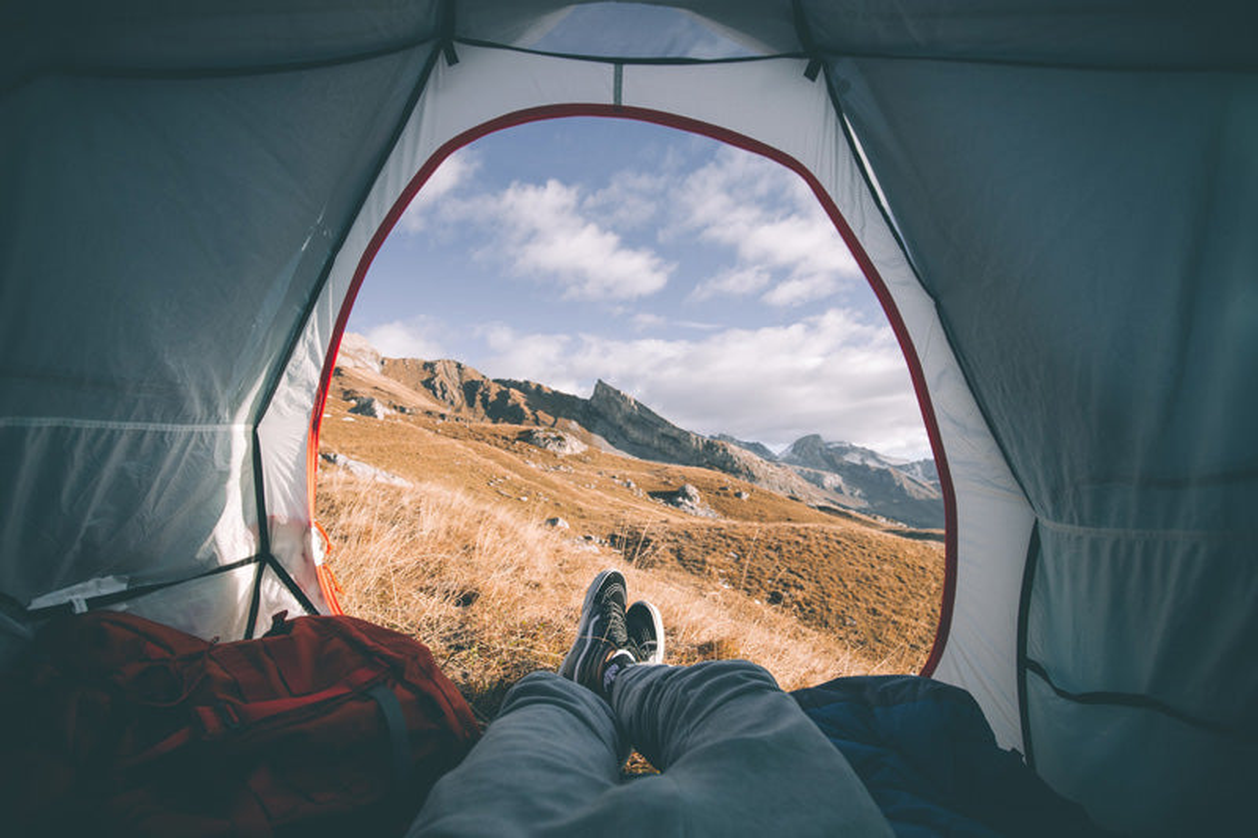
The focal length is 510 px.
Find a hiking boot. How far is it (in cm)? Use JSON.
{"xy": [598, 632], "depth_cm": 108.5}
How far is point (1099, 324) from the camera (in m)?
0.80
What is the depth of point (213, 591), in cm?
96.5
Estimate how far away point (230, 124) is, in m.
0.86
